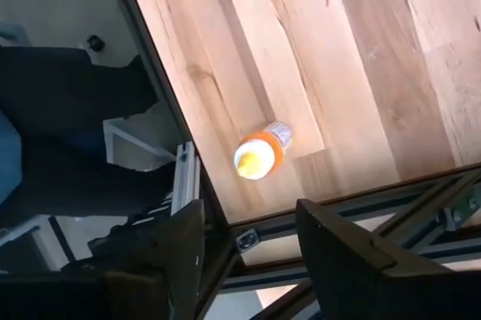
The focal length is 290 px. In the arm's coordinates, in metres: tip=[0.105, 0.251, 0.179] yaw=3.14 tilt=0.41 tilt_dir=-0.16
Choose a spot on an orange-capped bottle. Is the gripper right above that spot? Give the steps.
Orange-capped bottle: at (259, 156)
Spot straight below the gripper: (316, 127)
Gap right in the image ≈ -0.026 m
Gap up in the image ≈ -0.006 m
Image right, in the arm's axes = (cos(yaw), sin(yaw)) = (cos(3.14), sin(3.14)) = (-1.000, 0.002)
Image up, in the arm's axes = (-sin(yaw), cos(yaw)) = (-0.002, -1.000)
Move = gap right × image right + gap up × image up = -0.026 × (-1.000, 0.002) + (-0.006) × (-0.002, -1.000) = (0.026, 0.006) m
New position = tip + move = (0.105, 0.251) + (0.026, 0.006) = (0.131, 0.257) m
Distance to move = √(0.026² + 0.006²) = 0.027 m
Lined up (within 0.02 m)? 0.027 ≥ 0.02, so no
